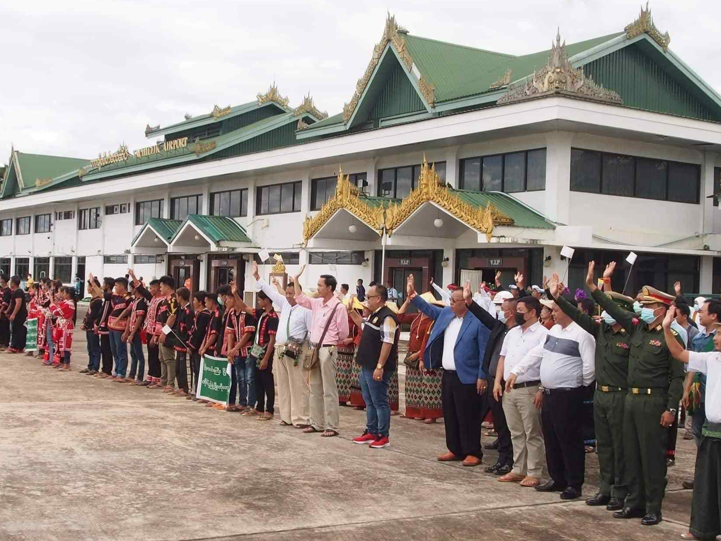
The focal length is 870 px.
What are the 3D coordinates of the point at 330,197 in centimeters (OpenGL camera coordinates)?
(-112, 269, -3208)

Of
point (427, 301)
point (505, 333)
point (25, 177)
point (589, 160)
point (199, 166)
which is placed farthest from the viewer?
point (25, 177)

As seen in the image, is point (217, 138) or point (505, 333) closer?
point (505, 333)

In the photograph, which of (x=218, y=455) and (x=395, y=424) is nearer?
(x=218, y=455)

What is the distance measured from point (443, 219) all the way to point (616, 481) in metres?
18.5

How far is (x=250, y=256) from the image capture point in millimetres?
37183

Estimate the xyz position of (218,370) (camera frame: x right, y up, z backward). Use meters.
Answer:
(-2.12, -1.48, -12.96)

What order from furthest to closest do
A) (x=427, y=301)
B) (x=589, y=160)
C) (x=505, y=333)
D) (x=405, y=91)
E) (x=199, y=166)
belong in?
(x=199, y=166), (x=405, y=91), (x=589, y=160), (x=427, y=301), (x=505, y=333)

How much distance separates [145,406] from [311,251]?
21.0 m

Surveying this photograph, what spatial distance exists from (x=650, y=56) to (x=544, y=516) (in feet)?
75.2

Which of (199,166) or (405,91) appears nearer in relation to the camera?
(405,91)

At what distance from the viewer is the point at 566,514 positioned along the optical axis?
755 cm

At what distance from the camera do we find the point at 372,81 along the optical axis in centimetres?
3137

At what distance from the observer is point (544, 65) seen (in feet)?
87.5

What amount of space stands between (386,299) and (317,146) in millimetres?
21229

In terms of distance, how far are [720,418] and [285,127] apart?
3811 cm

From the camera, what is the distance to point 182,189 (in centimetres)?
4157

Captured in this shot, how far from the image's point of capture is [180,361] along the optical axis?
1437 centimetres

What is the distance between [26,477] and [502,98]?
18.8 m

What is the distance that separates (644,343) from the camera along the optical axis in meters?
7.40

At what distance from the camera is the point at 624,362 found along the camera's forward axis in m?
7.62

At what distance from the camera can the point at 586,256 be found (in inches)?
966

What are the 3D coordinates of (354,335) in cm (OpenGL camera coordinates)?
(-10, -103, -1392)
